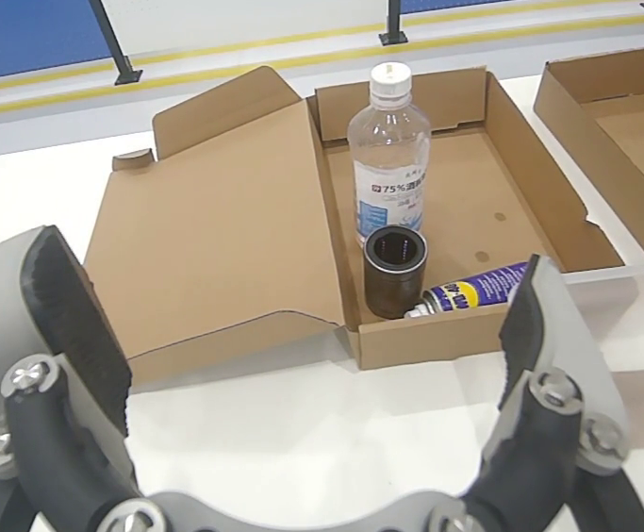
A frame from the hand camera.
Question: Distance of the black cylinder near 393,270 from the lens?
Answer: 35.1 centimetres

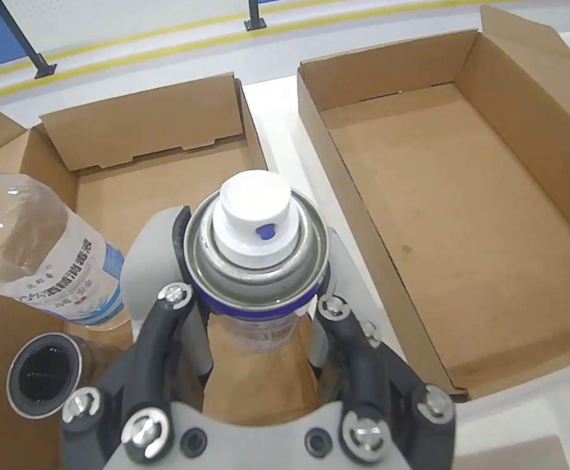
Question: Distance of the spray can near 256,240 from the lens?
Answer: 8.8 centimetres

